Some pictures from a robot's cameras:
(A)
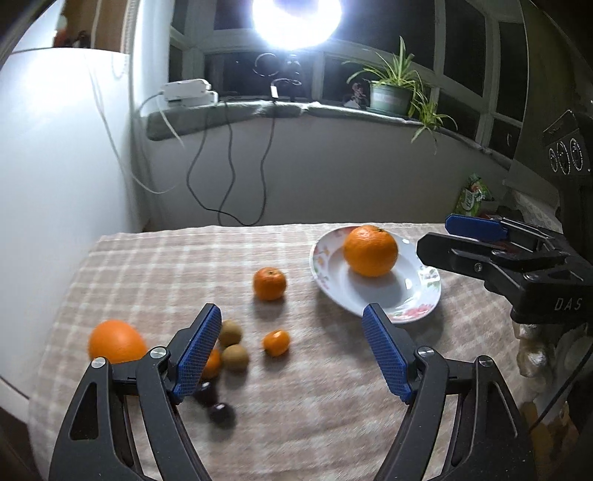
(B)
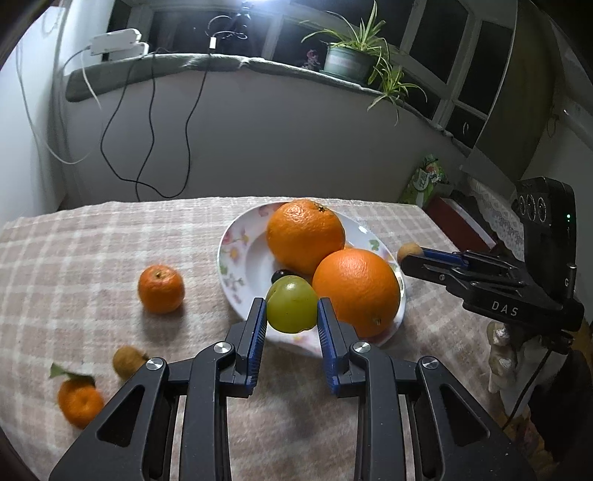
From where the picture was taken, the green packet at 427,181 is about 75.2 centimeters away.
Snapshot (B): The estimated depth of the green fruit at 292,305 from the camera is 11.3 centimeters.
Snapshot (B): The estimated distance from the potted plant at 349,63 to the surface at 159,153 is 55.4 centimeters.
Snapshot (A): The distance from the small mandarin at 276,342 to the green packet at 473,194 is 93.2 centimeters.
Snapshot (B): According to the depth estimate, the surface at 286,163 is 60.0 centimeters from the camera.
